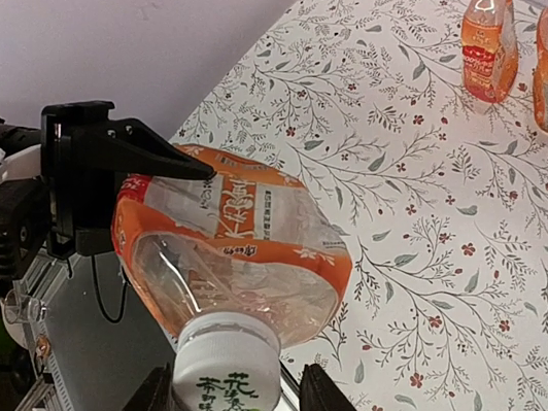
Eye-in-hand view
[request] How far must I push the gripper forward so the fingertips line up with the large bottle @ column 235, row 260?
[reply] Looks like 1.9 inches.
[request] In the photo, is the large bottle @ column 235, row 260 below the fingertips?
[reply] No.
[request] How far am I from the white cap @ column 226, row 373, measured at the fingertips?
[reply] About 0.6 inches from the white cap @ column 226, row 373.
